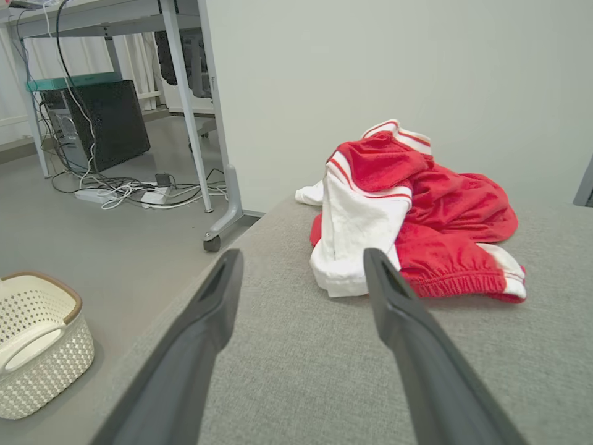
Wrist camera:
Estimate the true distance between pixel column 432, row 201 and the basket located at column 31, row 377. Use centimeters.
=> It's about 92.5 cm.
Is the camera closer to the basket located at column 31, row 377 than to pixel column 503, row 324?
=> No
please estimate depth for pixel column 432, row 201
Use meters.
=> Its depth is about 0.286 m.
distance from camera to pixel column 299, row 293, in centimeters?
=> It's 27.4 cm away.
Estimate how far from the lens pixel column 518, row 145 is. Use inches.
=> Around 27.3 in.
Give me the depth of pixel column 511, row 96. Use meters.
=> Depth: 0.659 m.
